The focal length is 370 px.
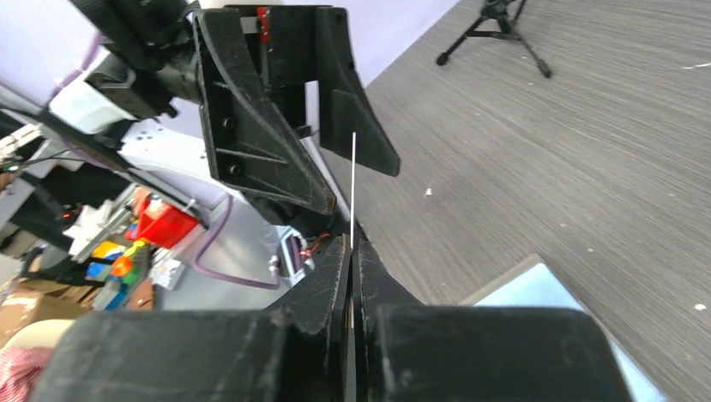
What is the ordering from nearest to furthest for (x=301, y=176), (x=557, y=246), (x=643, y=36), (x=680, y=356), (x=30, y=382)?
(x=301, y=176)
(x=680, y=356)
(x=557, y=246)
(x=643, y=36)
(x=30, y=382)

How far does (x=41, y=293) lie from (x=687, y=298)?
3.336 m

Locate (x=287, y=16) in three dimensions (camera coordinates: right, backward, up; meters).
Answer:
(-0.043, -0.235, 0.117)

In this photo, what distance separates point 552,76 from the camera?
45.1 cm

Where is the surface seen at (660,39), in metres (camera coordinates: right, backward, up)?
(0.325, -0.390, 0.172)

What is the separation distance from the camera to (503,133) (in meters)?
0.450

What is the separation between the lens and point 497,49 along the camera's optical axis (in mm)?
539

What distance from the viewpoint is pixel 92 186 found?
1.278 meters

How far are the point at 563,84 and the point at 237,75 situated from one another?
396 mm

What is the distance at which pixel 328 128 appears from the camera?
27.8 centimetres

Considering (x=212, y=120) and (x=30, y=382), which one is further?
(x=30, y=382)

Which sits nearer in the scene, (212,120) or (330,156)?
(212,120)

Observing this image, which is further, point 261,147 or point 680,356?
point 680,356

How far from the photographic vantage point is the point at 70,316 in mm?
2543

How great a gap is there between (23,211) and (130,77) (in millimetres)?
1240

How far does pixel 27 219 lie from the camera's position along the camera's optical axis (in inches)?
46.84

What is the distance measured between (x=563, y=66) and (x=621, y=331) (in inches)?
12.57

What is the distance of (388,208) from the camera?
499 mm

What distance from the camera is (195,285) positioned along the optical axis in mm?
694

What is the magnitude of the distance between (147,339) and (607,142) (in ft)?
1.422

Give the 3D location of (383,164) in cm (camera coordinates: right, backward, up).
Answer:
(1.9, -25.5, 2.5)

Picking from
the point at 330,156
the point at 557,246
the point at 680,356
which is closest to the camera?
the point at 680,356

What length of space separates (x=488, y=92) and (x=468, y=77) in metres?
0.054
